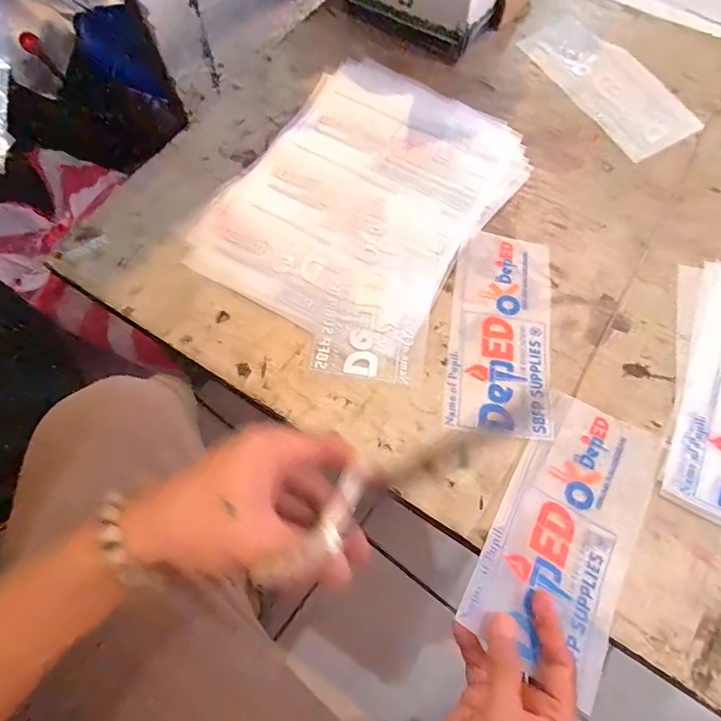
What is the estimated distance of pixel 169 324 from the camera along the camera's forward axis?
48.1 centimetres

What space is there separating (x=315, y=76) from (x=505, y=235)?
0.335m

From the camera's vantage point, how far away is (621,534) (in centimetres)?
39.8

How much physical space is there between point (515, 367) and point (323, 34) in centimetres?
54.3

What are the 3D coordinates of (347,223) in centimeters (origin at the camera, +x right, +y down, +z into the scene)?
(-1.5, -15.5, 53.1)

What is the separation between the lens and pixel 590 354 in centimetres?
48.0

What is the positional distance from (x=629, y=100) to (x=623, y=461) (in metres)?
0.475

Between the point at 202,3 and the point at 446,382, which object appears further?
the point at 202,3

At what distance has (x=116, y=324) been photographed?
74.0cm

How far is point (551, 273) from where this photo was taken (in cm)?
52.0

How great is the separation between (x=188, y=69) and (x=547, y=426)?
64.0cm

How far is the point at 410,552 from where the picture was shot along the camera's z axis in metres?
0.723

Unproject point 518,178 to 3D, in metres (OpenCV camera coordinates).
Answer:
(0.190, -0.220, 0.566)

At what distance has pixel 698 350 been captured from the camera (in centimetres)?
46.8

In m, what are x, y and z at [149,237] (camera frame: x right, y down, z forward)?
(-0.234, -0.137, 0.522)

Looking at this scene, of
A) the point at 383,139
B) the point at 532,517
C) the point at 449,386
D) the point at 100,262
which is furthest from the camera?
the point at 383,139

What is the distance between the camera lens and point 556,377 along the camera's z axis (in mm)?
470

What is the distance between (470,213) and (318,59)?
31.6 centimetres

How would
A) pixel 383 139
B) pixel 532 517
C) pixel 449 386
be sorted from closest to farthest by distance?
pixel 532 517 → pixel 449 386 → pixel 383 139

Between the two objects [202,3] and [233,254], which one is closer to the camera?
[233,254]

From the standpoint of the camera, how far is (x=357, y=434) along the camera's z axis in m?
0.432

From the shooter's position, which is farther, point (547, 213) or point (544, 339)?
point (547, 213)

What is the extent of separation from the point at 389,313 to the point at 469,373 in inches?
3.95
